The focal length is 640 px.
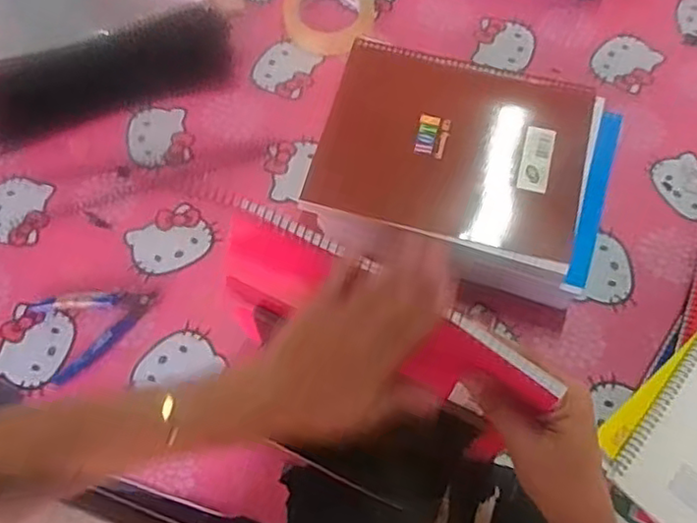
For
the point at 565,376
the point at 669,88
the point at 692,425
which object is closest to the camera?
the point at 692,425

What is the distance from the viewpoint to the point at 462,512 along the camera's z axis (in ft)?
1.849

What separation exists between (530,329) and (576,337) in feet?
0.146

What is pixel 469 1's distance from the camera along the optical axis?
806mm

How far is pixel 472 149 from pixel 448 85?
0.072 m

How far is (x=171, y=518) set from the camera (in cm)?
55.4

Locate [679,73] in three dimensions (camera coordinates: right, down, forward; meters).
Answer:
(0.391, -0.222, 0.759)

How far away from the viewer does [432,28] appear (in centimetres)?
78.3

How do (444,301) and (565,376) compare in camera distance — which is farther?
(565,376)

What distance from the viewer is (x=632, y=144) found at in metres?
0.711

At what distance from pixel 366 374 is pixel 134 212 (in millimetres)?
373

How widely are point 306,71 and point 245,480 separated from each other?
464 mm

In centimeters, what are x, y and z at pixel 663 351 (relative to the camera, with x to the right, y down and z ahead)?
(29.6, 8.5, 60.5)

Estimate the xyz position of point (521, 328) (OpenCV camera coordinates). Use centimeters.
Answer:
(17.0, 6.6, 63.2)

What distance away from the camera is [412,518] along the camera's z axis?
55.7 cm

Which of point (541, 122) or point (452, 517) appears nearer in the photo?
point (452, 517)

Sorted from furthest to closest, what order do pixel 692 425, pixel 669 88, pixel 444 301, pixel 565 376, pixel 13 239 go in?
pixel 669 88, pixel 13 239, pixel 565 376, pixel 692 425, pixel 444 301

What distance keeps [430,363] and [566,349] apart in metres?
0.213

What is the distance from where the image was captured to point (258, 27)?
788 mm

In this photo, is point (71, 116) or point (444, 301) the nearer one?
point (444, 301)

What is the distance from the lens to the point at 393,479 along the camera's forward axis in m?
0.567

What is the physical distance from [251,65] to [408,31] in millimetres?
194

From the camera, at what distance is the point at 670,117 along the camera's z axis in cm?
73.1
